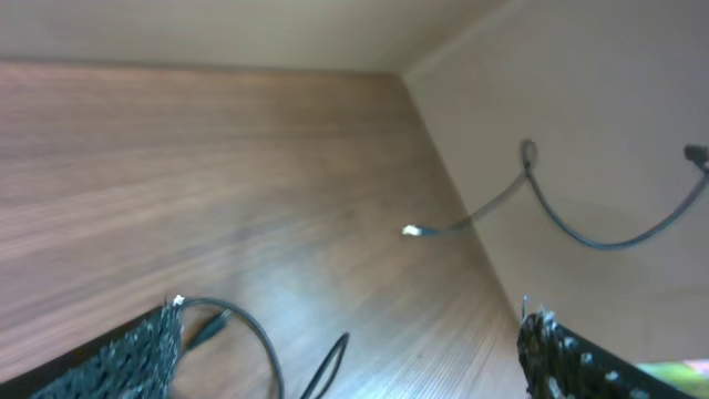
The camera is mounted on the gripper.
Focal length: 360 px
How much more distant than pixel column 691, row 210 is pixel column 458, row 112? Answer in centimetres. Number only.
22

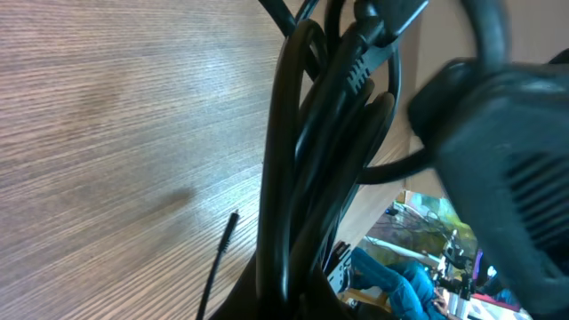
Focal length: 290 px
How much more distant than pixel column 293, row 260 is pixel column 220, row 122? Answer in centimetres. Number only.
23

